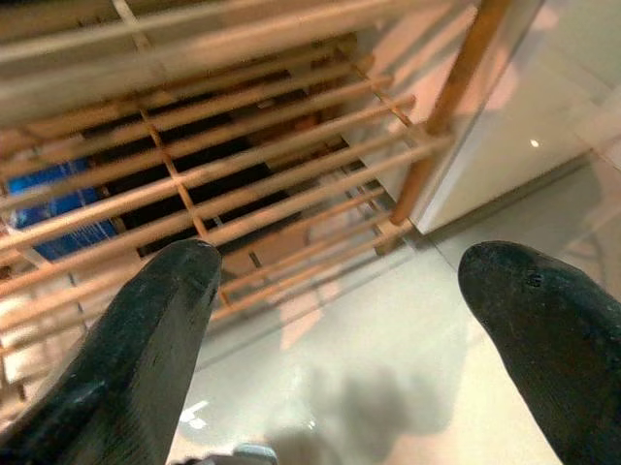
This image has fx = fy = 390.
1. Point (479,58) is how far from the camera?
13.8 inches.
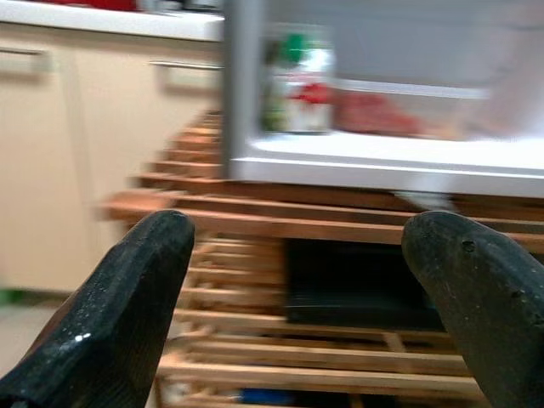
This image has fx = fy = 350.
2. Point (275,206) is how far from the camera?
12.1 inches.
